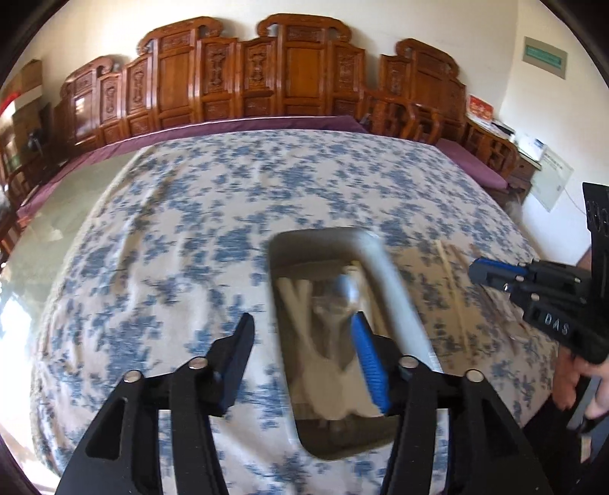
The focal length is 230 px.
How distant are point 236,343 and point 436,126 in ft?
3.291

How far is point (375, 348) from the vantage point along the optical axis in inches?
3.40

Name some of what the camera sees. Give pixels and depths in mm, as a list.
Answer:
- purple-cushioned bench [471, 168]: 864 mm
- grey tray [374, 267]: 258 mm
- metal spoon [345, 291]: 218 mm
- flowered tablecloth [228, 214]: 335 mm

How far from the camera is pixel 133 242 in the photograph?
0.923 feet

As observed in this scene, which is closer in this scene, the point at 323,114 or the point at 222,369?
the point at 222,369

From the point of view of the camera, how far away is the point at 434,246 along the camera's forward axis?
0.326 metres

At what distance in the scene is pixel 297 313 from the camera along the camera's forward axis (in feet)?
0.745

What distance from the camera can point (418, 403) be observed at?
5.5 cm

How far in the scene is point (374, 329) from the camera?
0.223 m

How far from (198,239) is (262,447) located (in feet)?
0.858

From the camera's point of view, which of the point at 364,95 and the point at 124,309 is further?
the point at 364,95

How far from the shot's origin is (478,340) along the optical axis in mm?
221

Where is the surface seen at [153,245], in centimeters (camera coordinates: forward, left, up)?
(28.3, 21.5, 2.0)

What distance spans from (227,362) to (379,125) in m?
1.142

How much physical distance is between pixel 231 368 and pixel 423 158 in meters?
0.709

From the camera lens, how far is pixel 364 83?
1.025 m

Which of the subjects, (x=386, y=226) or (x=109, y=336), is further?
(x=386, y=226)

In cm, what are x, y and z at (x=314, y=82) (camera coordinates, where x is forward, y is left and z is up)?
(100.3, -5.5, 95.5)
